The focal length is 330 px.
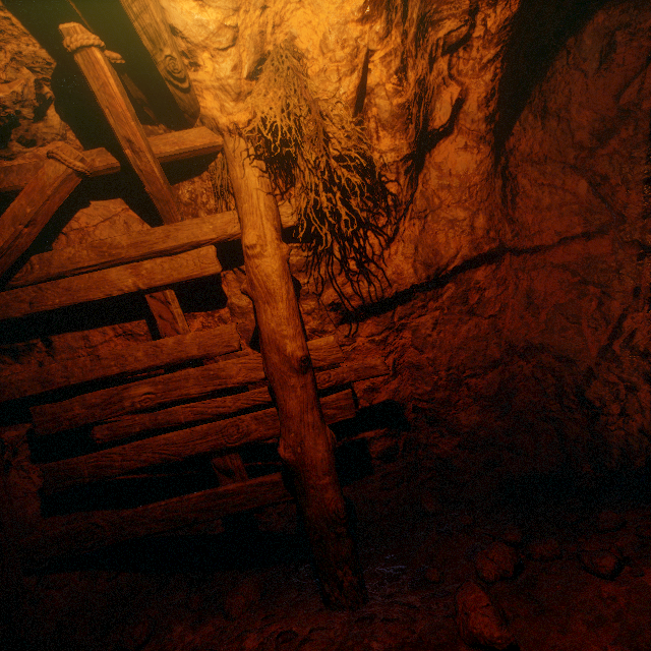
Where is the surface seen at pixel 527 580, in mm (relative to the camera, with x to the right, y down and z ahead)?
(1491, 1882, 2404)

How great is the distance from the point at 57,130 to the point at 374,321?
3307 millimetres

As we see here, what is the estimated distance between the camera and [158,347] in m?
2.79

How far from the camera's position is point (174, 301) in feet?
9.56

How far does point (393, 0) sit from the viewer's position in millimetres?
2320

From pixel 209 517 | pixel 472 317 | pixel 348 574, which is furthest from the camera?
pixel 472 317

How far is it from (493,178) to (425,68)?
121 cm

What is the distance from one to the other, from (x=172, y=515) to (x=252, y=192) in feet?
8.97

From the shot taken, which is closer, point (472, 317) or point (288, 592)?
point (288, 592)

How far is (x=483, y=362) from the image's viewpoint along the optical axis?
343cm

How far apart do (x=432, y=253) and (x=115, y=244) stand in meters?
2.97

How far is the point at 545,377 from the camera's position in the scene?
3.64m

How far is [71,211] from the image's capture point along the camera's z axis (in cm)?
306

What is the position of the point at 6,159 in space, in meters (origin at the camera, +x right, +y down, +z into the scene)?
(-2.67, -1.39, 2.72)

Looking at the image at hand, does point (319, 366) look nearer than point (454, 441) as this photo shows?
Yes

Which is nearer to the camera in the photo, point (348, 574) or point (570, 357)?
point (348, 574)

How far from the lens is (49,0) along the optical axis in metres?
2.05

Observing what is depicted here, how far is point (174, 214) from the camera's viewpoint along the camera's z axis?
295 centimetres

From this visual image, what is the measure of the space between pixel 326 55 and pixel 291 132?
632mm

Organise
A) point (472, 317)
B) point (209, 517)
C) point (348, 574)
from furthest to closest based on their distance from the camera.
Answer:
point (472, 317) → point (209, 517) → point (348, 574)

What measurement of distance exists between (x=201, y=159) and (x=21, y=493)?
3.41m

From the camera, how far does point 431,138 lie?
3156 millimetres

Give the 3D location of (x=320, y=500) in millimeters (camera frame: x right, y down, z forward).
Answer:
(-35, 1330, 2467)
